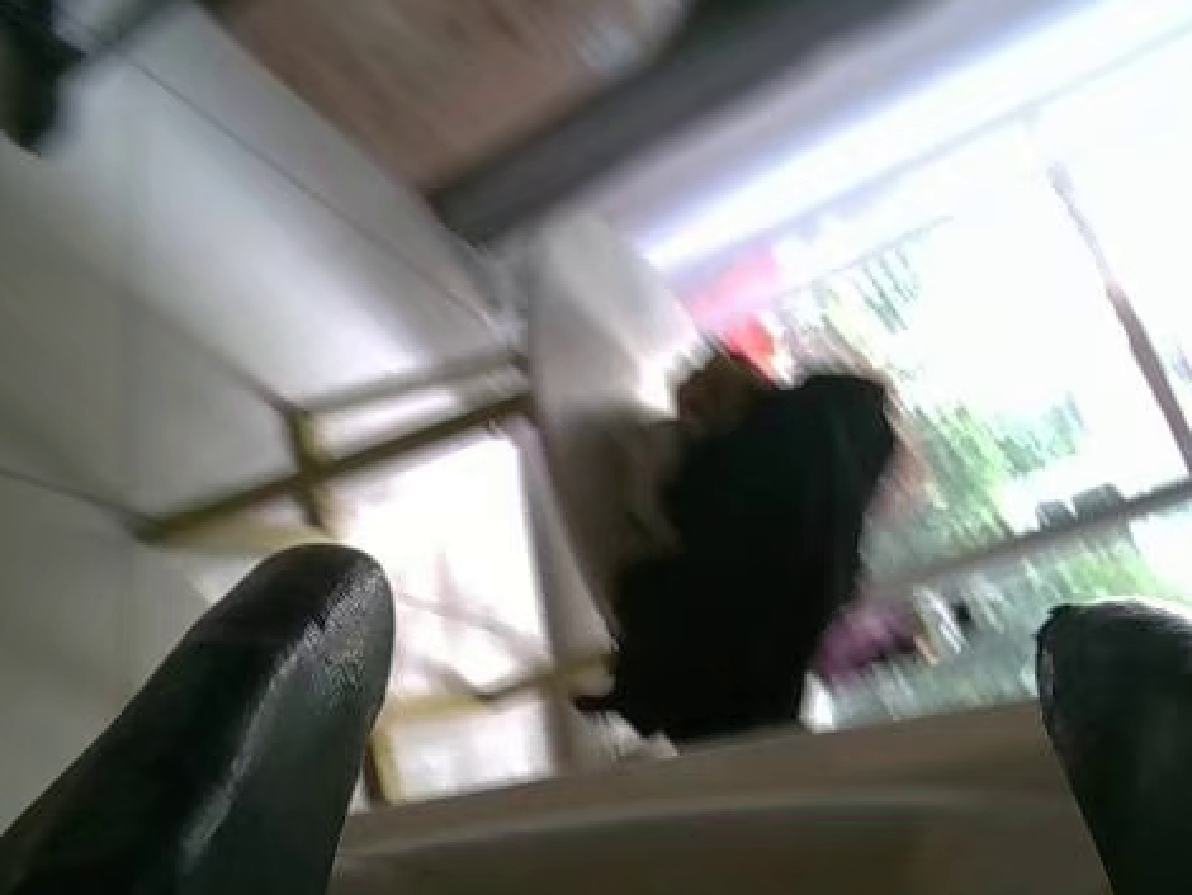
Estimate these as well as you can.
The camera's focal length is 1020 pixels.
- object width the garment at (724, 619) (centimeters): 16
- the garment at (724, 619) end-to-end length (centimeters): 34
